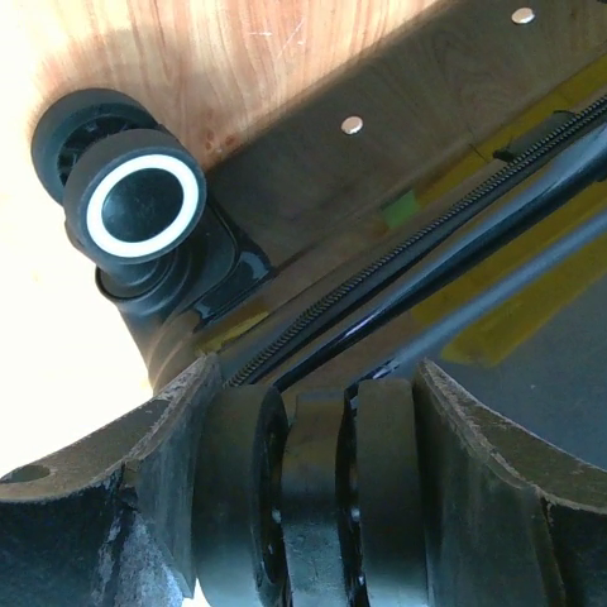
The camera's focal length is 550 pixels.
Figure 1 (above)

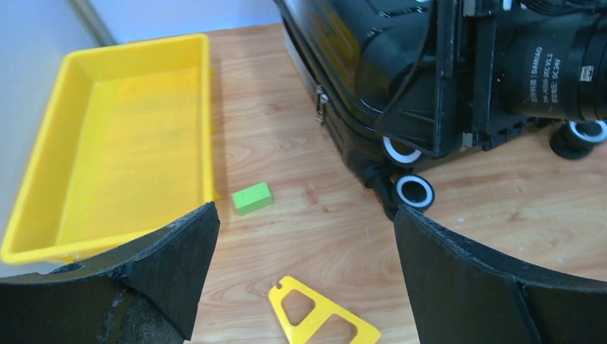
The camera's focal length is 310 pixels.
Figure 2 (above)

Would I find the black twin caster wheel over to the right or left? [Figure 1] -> Left
